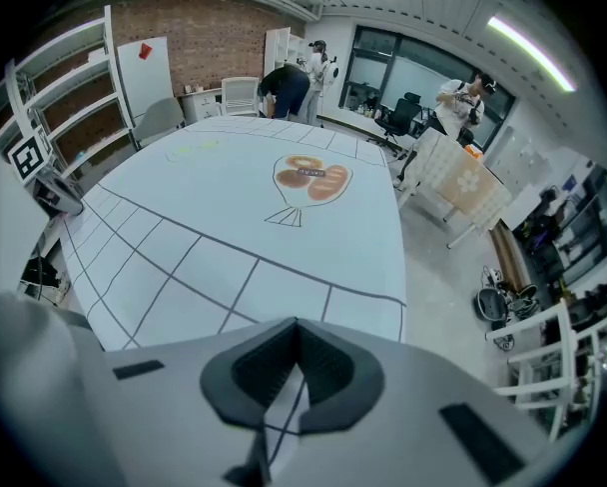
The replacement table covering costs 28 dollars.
Which of these two is further from the camera: point (345, 111), the cloth at (239, 213)? Format: JSON -> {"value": "point (345, 111)"}
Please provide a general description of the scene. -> The photo shows an indoor room viewed through a wide-angle lens, with a gripper in the foreground above a large white table covering printed with a grid and a picture of bread. People, chairs and a smaller table with a patterned cloth are visible farther away. There are white shelves on the left, a brick wall at the back and large windows on the right.
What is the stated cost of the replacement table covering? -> 28 dollars
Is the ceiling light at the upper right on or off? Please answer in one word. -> On
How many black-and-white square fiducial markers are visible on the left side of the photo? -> One marker
Which is at less depth: point (194, 142) or point (203, 228)? Format: JSON -> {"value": "point (203, 228)"}
What's the z-distance of point (405, 175) from the camera, in inches? Format: JSON -> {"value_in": 40.3}
